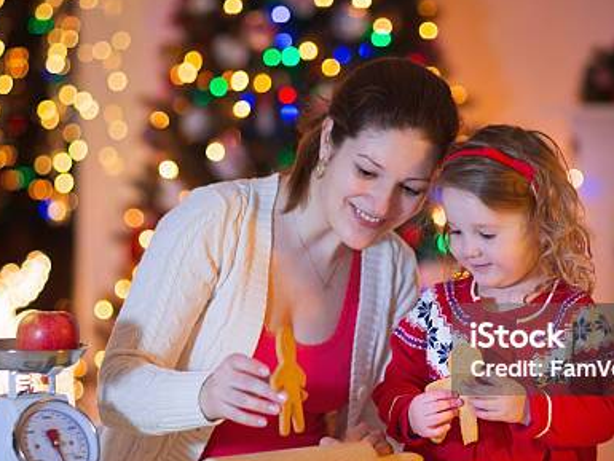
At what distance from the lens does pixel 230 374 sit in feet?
7.41

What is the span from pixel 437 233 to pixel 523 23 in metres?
2.94

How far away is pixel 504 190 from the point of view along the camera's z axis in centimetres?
252

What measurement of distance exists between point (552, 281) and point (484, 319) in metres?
0.14

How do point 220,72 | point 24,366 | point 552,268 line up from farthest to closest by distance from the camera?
point 220,72 > point 552,268 > point 24,366

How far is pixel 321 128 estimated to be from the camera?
2659 millimetres

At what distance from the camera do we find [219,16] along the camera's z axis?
464 centimetres

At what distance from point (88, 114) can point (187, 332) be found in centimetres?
294

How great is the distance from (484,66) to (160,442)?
334 centimetres

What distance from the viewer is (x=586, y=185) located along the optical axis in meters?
5.48

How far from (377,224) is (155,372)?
47cm

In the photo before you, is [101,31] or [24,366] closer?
[24,366]

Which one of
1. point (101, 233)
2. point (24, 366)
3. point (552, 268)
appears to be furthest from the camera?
point (101, 233)

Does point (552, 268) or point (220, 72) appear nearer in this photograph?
point (552, 268)

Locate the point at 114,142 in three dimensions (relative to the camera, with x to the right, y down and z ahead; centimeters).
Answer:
(-72, -33, 546)

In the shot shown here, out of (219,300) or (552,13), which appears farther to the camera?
(552,13)

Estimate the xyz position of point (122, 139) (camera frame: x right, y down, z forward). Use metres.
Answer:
(-0.69, -0.34, 5.47)

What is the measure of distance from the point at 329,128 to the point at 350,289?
34 cm

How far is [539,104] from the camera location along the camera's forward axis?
5.58 meters

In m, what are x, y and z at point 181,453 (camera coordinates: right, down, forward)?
(-0.23, 0.40, 2.62)

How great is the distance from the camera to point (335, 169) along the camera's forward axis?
2.59 metres

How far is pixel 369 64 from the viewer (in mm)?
2644

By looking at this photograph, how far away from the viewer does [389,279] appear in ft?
9.14
